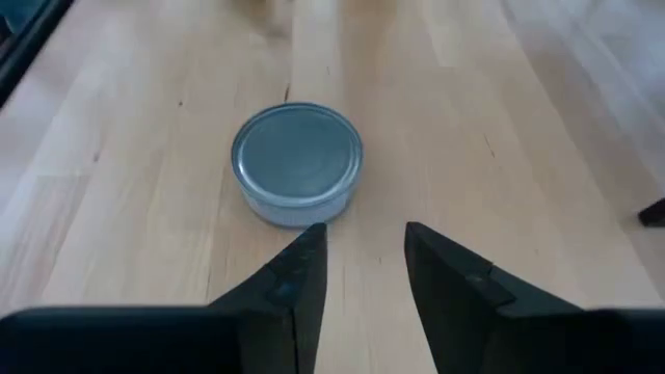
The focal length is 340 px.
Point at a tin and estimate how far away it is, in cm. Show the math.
Pixel: (297, 161)
Opposite edges: (232, 148), (357, 179)
Apparent span = √((357 − 232)² + (179 − 148)²) = 129 px
Actual span ≈ 8.1 cm
Depth = focal length × actual span ÷ apparent span = 340 × 8.1 ÷ 129 = 21.3 cm
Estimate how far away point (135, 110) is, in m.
0.276
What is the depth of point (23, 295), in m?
0.196
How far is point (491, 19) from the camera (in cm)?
37.3
